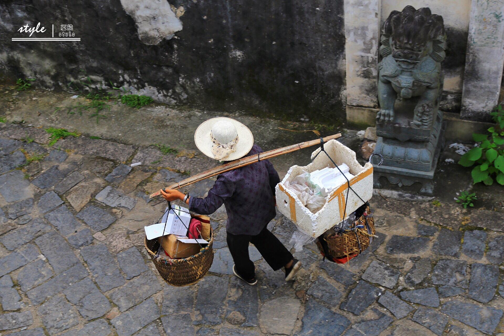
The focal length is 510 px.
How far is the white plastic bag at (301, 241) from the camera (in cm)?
393.2
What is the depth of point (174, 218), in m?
3.953
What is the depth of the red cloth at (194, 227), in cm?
401.2
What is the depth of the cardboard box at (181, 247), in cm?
392.8
